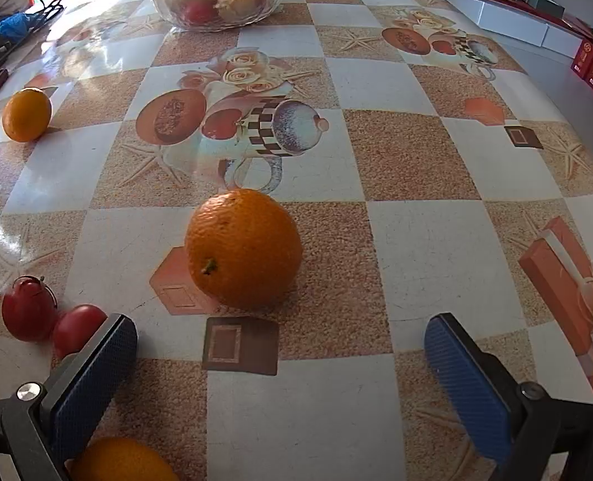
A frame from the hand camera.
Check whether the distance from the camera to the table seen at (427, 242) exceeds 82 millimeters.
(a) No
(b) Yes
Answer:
b
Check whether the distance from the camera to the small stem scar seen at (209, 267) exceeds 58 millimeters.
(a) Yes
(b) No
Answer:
a
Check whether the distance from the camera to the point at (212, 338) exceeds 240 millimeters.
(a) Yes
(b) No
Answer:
b
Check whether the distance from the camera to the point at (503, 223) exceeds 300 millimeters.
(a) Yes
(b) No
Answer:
b
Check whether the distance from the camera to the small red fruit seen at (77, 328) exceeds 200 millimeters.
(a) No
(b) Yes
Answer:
a
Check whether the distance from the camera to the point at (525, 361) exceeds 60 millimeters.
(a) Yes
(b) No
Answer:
a
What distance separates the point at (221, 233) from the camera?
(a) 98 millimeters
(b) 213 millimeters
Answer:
a
